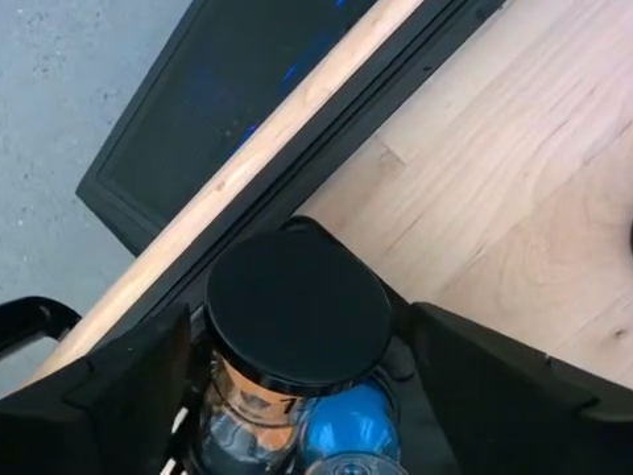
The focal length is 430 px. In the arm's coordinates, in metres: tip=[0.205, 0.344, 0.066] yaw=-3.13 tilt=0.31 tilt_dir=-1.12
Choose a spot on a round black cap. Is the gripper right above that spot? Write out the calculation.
Round black cap: at (293, 310)
Where the gripper would land: (297, 317)
Gap right in the image ≈ -0.001 m
Gap up in the image ≈ 0.004 m
Image right, in the arm's axes = (cos(yaw), sin(yaw)) = (cos(-3.13), sin(-3.13)) = (-1.000, -0.012)
Image up, in the arm's axes = (-sin(yaw), cos(yaw)) = (0.012, -1.000)
Move = gap right × image right + gap up × image up = -0.001 × (-1.000, -0.012) + 0.004 × (0.012, -1.000) = (0.001, -0.004) m
New position = tip + move = (0.205, 0.344) + (0.001, -0.004) = (0.206, 0.340) m
Distance to move = √(0.001² + (-0.004)²) = 0.004 m
Lined up (within 0.02 m)? 0.004 < 0.02, so yes
